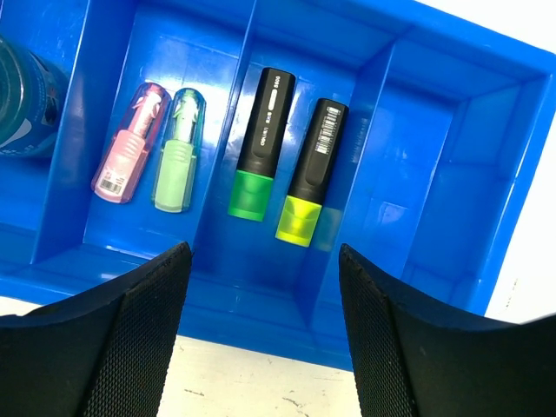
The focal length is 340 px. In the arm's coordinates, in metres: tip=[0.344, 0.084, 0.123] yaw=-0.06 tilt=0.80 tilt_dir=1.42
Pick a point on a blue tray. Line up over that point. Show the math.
Blue tray: at (450, 100)
Spot straight below the gripper: (256, 222)
Gap right in the image ≈ 0.147 m
Gap up in the image ≈ 0.092 m
Image right, in the arm's axes = (cos(yaw), sin(yaw)) = (cos(-0.06), sin(-0.06)) = (0.998, -0.060)
Image up, in the arm's axes = (-sin(yaw), cos(yaw)) = (0.060, 0.998)
Move = gap right × image right + gap up × image up = 0.147 × (0.998, -0.060) + 0.092 × (0.060, 0.998) = (0.152, 0.083) m
New position = tip + move = (0.344, 0.084) + (0.152, 0.083) = (0.496, 0.167) m
Distance to move = √(0.152² + 0.083²) = 0.173 m
Lined up to begin with (within 0.02 m)? 0.173 ≥ 0.02, so no
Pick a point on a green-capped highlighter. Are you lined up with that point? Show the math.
Green-capped highlighter: at (172, 190)
Spot straight below the gripper: (256, 222)
Gap right in the image ≈ -0.058 m
Gap up in the image ≈ 0.024 m
Image right, in the arm's axes = (cos(yaw), sin(yaw)) = (cos(-0.06), sin(-0.06)) = (0.998, -0.060)
Image up, in the arm's axes = (-sin(yaw), cos(yaw)) = (0.060, 0.998)
Move = gap right × image right + gap up × image up = -0.058 × (0.998, -0.060) + 0.024 × (0.060, 0.998) = (-0.056, 0.027) m
New position = tip + move = (0.344, 0.084) + (-0.056, 0.027) = (0.288, 0.111) m
Distance to move = √((-0.056)² + 0.027²) = 0.062 m
Lined up (within 0.02 m)? 0.062 ≥ 0.02, so no
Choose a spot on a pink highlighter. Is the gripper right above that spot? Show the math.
Pink highlighter: at (118, 173)
Spot straight below the gripper: (256, 222)
Gap right in the image ≈ -0.092 m
Gap up in the image ≈ 0.036 m
Image right, in the arm's axes = (cos(yaw), sin(yaw)) = (cos(-0.06), sin(-0.06)) = (0.998, -0.060)
Image up, in the arm's axes = (-sin(yaw), cos(yaw)) = (0.060, 0.998)
Move = gap right × image right + gap up × image up = -0.092 × (0.998, -0.060) + 0.036 × (0.060, 0.998) = (-0.090, 0.041) m
New position = tip + move = (0.344, 0.084) + (-0.090, 0.041) = (0.254, 0.125) m
Distance to move = √((-0.090)² + 0.041²) = 0.099 m
Lined up (within 0.02 m)? 0.099 ≥ 0.02, so no
